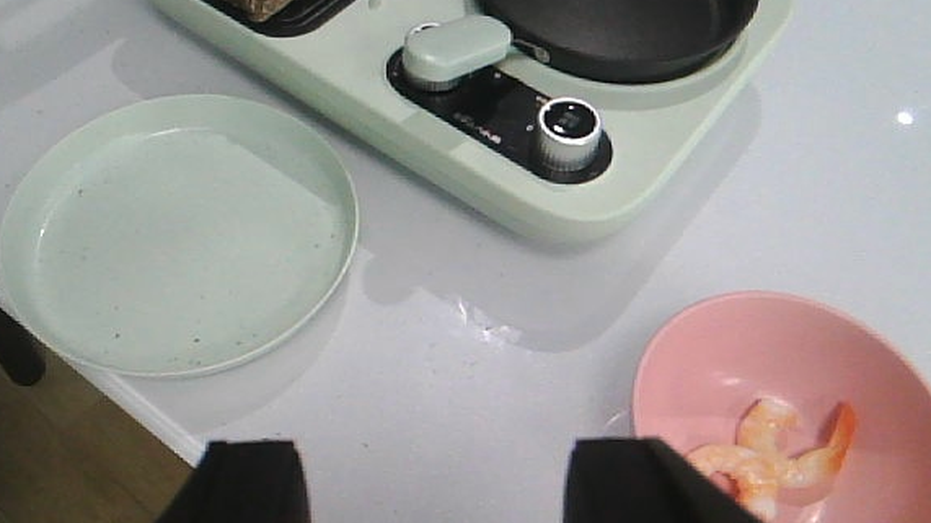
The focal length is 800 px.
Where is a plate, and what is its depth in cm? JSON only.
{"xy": [181, 232], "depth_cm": 44.5}
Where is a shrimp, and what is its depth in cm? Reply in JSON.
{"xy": [750, 471], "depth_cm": 36.6}
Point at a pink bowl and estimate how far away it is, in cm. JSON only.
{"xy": [736, 349], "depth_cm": 38.4}
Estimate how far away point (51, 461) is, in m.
1.18
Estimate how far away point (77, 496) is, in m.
1.15
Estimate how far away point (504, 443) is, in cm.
39.0
